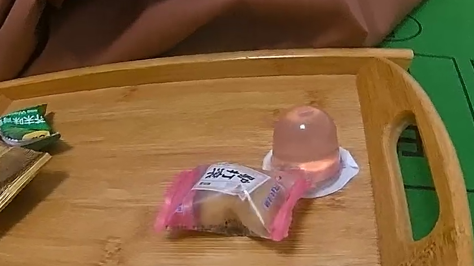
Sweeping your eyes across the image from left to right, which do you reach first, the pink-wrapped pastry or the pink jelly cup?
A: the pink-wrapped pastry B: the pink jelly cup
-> A: the pink-wrapped pastry
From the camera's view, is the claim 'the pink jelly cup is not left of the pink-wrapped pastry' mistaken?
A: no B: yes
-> A: no
